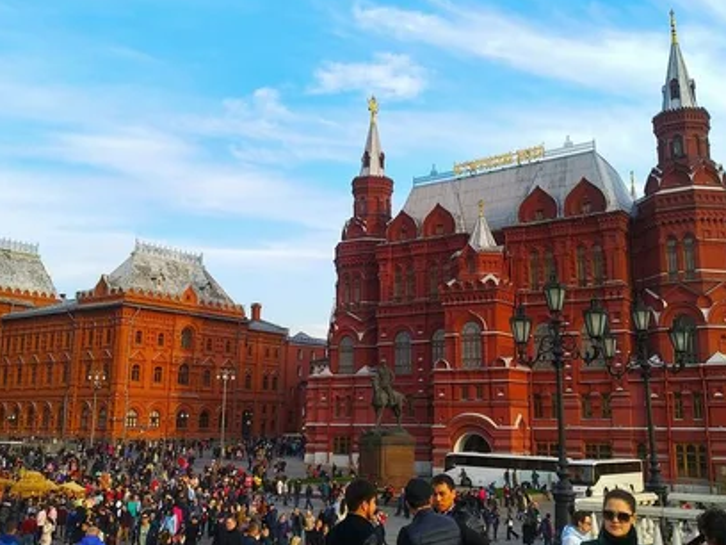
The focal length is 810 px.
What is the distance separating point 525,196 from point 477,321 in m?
10.8

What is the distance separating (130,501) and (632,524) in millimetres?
23868

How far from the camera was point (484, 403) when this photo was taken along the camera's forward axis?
50.3 meters

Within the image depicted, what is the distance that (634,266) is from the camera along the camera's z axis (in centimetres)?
5231

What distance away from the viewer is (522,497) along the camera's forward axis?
33.7 m

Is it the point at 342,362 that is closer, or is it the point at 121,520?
the point at 121,520

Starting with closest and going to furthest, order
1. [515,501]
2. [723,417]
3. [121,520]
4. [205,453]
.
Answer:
[121,520] → [515,501] → [723,417] → [205,453]

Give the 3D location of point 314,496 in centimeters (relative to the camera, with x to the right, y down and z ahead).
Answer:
(-252, 1149, 4210)

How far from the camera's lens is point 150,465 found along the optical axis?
1893 inches

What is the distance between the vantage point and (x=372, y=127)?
6569 cm

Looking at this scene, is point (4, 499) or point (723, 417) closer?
point (4, 499)

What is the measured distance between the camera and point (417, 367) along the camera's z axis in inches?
2226

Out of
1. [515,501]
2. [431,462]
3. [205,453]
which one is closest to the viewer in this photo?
[515,501]

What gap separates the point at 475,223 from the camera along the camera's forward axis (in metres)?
57.4

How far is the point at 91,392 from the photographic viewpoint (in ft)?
236

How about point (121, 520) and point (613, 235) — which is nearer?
point (121, 520)

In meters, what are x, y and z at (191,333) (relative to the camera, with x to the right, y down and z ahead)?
(-16.29, 5.80, 76.68)

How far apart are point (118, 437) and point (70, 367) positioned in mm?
10013

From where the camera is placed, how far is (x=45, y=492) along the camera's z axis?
2940 centimetres

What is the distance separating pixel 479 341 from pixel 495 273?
181 inches

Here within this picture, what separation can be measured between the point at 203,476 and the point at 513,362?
20043 mm

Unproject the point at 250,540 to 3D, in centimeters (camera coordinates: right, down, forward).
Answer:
(-190, 450, 1378)

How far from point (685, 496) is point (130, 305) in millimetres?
62293
